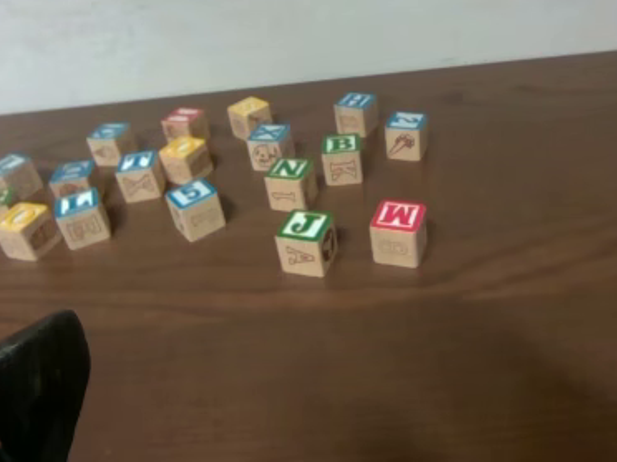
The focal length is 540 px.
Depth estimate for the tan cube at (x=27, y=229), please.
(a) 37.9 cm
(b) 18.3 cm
a
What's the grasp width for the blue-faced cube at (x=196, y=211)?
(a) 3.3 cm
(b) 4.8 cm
a
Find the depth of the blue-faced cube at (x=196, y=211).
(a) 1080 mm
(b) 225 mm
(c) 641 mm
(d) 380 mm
d
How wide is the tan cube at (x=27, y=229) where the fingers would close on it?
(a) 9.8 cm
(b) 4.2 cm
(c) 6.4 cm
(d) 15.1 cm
b
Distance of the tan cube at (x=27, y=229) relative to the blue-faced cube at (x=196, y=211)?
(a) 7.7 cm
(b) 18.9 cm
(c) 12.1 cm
c
